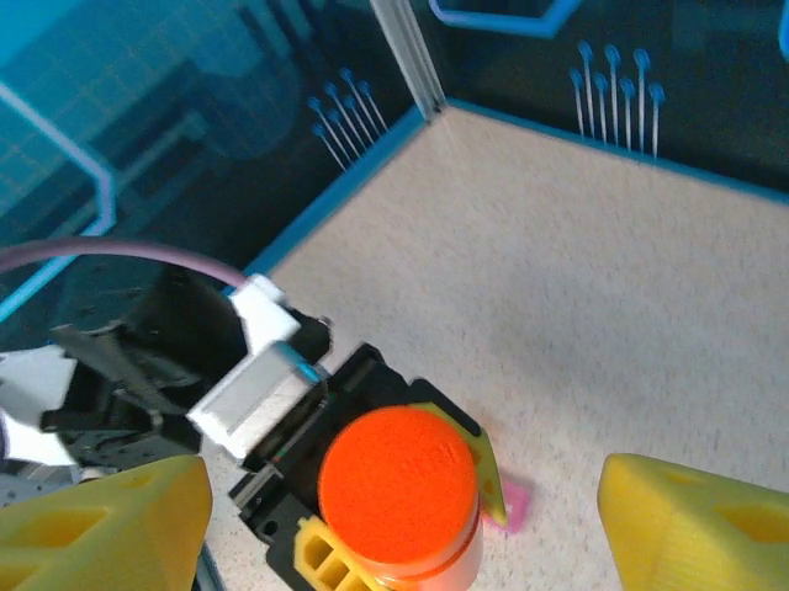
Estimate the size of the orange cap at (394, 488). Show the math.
Real size ≈ 4.7 cm
Edges: (341, 536), (456, 432)
Size in the image = √((456 − 341)² + (536 − 432)²) = 155 px
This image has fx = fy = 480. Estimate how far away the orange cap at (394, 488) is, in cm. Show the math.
Depth = focal length × real size / size in the image = 480 × 4.7 / 155 = 14.6 cm
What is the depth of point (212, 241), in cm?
78.2
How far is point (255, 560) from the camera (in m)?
0.523
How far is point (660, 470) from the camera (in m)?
0.080
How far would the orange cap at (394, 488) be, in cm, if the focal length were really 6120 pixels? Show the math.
Depth = focal length × real size / size in the image = 6120 × 4.7 / 155 = 185.6 cm
